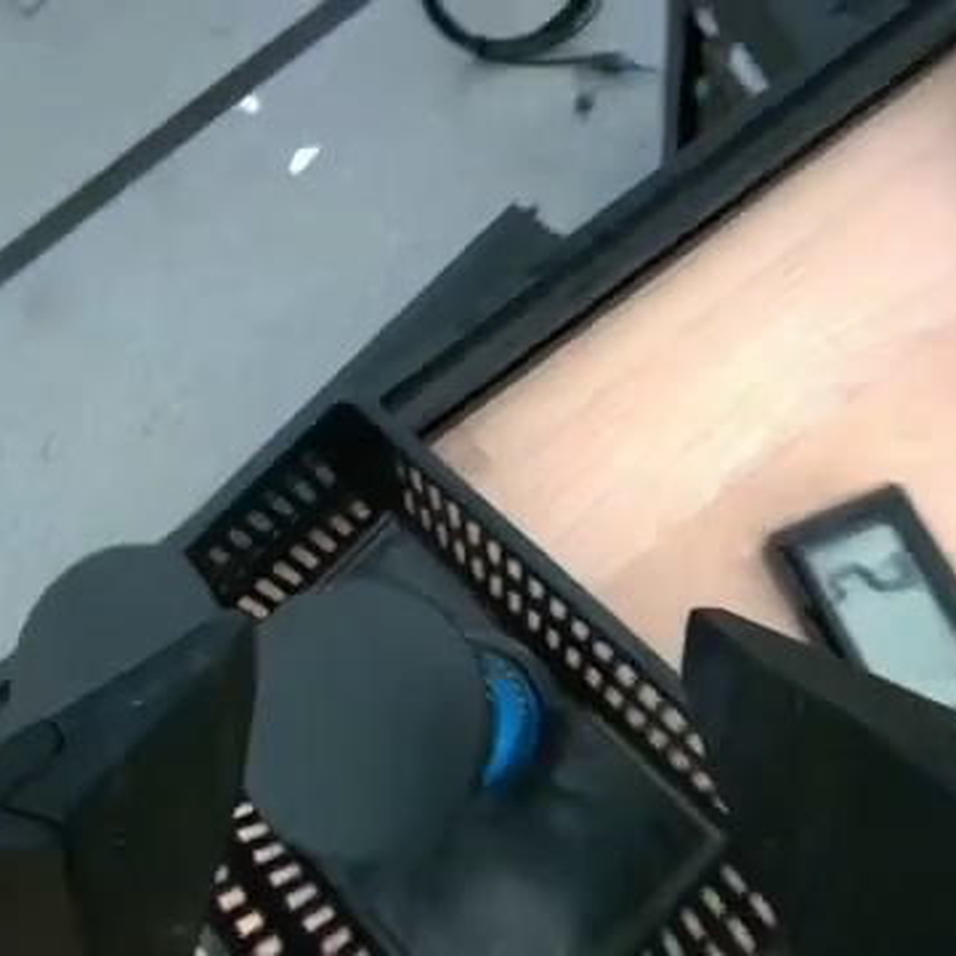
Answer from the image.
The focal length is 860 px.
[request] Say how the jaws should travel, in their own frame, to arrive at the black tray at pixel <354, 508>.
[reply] Left: 2.0 cm, down: 3.4 cm and forward: 13.2 cm
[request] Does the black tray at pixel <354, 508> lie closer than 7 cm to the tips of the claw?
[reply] No
